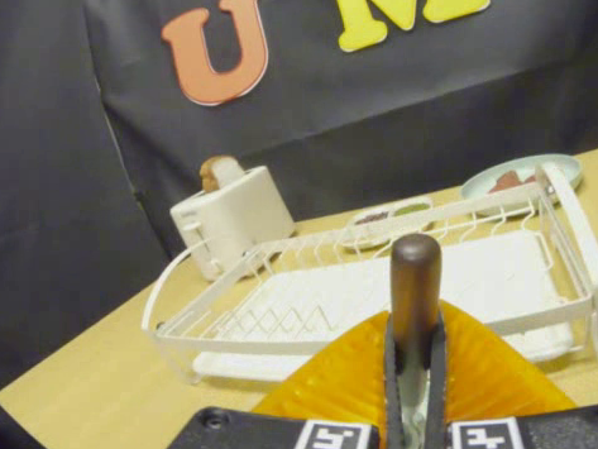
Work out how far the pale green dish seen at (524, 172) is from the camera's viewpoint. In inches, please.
25.4 inches

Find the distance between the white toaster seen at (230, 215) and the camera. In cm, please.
66.9 centimeters

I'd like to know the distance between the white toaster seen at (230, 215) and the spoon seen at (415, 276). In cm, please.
57.9 centimeters

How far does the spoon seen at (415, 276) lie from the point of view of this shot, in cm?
10.9 centimeters

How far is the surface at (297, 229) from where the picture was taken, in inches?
34.0 inches

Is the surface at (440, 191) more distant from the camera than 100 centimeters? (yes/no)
no

